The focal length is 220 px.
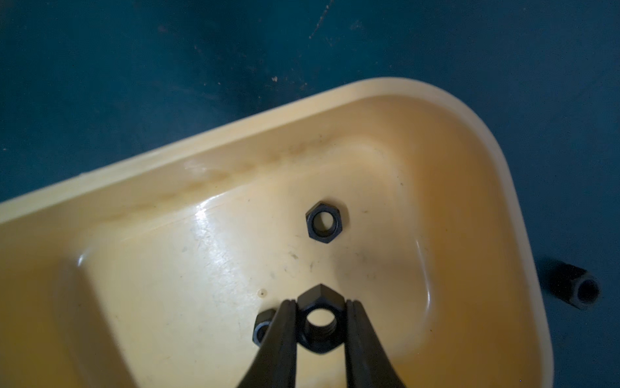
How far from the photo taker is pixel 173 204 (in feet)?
0.438

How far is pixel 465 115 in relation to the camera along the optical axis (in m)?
0.080

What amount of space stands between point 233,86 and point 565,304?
11.22 inches

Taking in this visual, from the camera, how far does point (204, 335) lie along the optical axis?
0.468 ft

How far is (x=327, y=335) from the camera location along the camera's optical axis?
3.57 inches

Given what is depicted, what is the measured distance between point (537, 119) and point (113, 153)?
0.947 ft

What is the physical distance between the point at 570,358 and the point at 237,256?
26.4 centimetres

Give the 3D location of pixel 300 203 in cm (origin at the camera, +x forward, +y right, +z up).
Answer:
(14.3, -0.6, -0.6)

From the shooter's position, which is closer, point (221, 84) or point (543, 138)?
point (221, 84)

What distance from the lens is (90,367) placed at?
135mm

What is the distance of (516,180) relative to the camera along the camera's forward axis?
159 mm

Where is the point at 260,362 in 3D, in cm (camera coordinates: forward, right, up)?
(6.3, -1.4, -4.4)

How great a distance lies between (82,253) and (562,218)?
32.6cm

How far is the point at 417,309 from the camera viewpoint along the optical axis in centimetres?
15.3

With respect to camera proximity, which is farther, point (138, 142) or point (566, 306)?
point (566, 306)

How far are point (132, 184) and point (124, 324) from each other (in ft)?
0.351

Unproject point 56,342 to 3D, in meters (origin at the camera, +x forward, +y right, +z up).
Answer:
(0.129, -0.145, -0.079)

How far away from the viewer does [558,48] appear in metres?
0.156

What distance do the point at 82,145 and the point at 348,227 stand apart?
171 millimetres

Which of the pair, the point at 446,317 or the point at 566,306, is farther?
the point at 566,306

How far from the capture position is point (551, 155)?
6.30 inches
